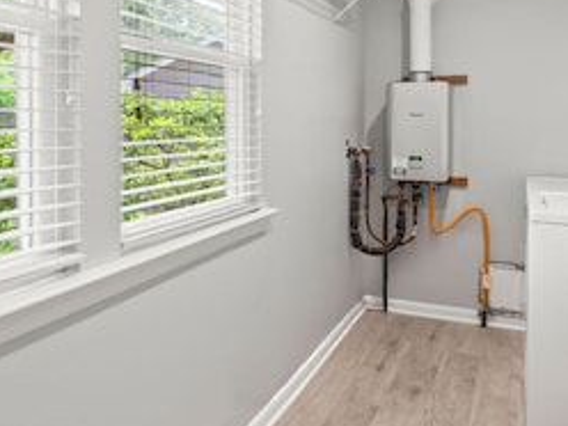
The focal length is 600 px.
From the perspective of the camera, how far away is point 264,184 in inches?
100.0

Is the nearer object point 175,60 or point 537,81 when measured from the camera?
point 175,60

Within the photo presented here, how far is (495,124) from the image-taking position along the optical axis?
3.67 m

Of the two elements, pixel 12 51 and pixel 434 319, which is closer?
pixel 12 51

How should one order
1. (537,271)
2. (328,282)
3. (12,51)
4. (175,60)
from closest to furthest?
(12,51) < (175,60) < (537,271) < (328,282)

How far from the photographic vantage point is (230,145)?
237cm

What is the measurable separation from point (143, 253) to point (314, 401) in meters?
1.47

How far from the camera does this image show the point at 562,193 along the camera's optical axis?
2.75 m

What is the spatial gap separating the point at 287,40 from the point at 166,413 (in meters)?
1.63

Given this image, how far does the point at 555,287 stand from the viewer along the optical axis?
89.8 inches

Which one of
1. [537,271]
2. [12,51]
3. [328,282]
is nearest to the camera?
[12,51]

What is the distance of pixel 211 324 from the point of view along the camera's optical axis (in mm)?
2142

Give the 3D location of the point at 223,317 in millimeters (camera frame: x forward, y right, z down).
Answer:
(2220, -222, 357)

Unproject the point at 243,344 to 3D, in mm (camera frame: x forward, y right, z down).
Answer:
(2394, -159, 486)

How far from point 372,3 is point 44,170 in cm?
297

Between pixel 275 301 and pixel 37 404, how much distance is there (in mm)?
1382

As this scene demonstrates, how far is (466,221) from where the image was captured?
385 centimetres

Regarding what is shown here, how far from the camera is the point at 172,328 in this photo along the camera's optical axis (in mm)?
1904

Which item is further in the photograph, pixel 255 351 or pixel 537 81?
pixel 537 81

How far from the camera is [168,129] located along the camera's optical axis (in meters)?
1.96

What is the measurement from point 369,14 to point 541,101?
1198mm

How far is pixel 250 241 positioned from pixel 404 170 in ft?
5.17

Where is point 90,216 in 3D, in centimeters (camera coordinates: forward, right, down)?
(152, -49, 0)
